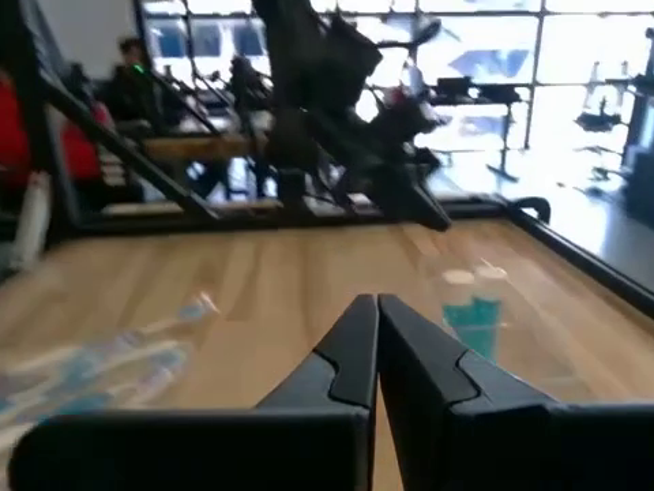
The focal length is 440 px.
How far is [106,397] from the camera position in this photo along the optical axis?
1.160 feet

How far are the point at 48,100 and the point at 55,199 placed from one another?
0.476ft

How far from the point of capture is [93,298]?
520mm

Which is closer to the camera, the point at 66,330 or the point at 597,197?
the point at 66,330

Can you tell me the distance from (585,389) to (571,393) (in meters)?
0.013

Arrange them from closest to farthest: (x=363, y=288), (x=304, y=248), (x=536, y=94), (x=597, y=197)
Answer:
(x=363, y=288)
(x=304, y=248)
(x=597, y=197)
(x=536, y=94)

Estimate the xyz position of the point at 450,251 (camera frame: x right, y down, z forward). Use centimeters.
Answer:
(17.4, 0.8, 61.9)

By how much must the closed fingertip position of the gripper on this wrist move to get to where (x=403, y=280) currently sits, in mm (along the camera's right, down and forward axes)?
(81, 25, 433)

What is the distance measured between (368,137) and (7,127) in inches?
80.63

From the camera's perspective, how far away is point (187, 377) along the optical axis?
15.04 inches

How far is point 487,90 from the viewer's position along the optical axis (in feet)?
12.455

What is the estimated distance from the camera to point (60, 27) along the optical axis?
3.202 metres

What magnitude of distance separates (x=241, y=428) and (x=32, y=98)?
2.476 feet

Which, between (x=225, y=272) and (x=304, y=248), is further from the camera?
(x=304, y=248)

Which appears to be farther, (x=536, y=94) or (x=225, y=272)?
(x=536, y=94)

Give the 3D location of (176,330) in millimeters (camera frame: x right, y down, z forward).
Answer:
(-151, 85, 449)

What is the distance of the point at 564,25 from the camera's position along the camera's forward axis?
3.919 metres

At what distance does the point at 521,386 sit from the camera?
0.062m

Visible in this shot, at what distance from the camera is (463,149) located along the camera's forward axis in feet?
13.970

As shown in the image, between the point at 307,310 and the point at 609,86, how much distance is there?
4.414 metres

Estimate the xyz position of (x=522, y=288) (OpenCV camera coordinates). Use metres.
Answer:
(0.229, 0.050, 0.509)

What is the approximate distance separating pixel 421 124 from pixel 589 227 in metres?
3.011

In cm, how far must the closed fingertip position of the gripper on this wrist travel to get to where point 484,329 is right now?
24.4

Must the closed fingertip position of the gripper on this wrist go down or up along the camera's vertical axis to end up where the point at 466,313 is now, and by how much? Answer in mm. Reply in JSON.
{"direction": "down", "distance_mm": 32}

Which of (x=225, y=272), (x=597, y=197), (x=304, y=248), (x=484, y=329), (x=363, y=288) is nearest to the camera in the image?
(x=484, y=329)

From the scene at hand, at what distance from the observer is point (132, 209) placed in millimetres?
806

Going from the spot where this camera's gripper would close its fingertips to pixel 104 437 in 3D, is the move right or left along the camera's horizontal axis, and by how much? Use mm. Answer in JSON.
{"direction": "left", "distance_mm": 31}
